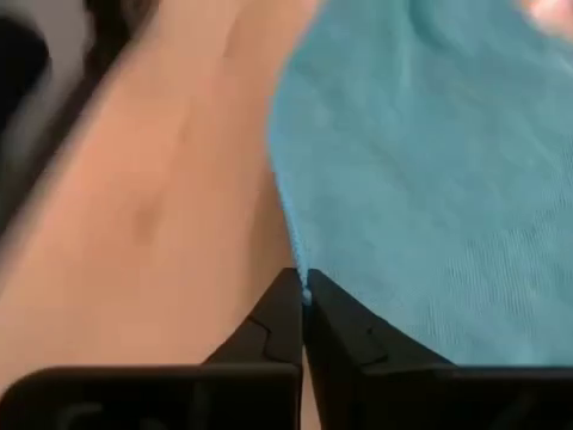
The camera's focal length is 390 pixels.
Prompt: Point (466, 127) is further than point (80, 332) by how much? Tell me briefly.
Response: 85 mm, approximately.

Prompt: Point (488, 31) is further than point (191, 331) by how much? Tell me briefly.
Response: 123 mm, approximately.

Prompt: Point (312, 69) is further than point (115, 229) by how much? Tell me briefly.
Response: 64 mm, approximately.

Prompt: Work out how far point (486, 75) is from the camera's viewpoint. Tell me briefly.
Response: Depth: 263 mm.

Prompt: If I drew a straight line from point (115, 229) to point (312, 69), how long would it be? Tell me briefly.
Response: approx 150 mm

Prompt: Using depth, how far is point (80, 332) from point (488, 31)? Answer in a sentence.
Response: That's roughly 317 mm.

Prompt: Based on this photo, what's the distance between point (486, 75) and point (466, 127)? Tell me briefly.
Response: Close to 54 mm.

